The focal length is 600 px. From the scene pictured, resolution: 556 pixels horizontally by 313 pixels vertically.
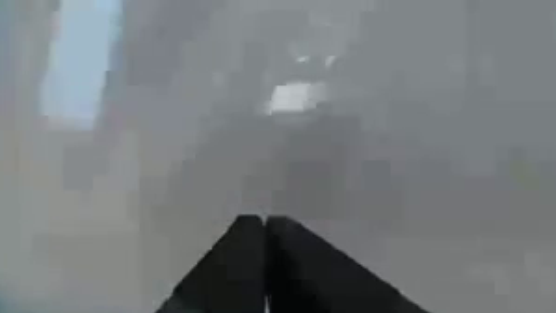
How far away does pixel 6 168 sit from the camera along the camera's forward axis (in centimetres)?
16.6

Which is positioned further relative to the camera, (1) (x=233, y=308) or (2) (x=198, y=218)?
(2) (x=198, y=218)

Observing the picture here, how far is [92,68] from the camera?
16.9 cm

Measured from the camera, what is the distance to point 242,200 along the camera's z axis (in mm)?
171

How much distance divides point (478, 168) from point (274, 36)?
0.07m

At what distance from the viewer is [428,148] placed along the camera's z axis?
0.581ft

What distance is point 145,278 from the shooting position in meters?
0.17

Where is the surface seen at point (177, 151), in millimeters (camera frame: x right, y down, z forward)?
(-29, -1, 170)

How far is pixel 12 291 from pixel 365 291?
4.93 inches

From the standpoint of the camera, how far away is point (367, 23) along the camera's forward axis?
0.18m

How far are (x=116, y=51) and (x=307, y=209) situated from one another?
0.234 feet

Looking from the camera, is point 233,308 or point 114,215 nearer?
point 233,308

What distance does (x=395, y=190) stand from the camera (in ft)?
0.58

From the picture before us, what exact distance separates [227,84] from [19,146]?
0.205 feet

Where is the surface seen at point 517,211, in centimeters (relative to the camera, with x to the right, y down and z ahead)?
(6.8, 1.6, 17.9)

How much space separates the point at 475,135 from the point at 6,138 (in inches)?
5.31

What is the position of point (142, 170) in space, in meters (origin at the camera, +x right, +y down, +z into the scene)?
(-0.039, 0.004, 0.169)

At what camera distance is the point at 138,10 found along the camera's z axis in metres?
0.17

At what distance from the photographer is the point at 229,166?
0.17m

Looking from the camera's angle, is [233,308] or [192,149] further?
[192,149]

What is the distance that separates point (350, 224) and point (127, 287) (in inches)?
2.58
